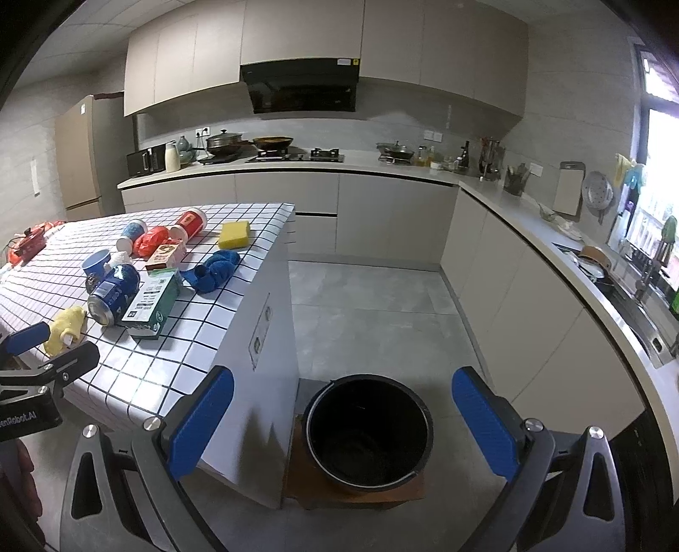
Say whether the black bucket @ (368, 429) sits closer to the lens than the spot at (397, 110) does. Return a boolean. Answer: true
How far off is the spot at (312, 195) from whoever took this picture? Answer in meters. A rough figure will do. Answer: about 1.72 m
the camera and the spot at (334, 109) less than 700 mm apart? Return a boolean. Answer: false
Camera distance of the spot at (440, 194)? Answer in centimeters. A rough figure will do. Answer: about 166 cm
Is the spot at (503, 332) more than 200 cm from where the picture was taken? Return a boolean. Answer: false
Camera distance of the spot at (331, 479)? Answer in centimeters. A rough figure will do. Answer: about 33 cm
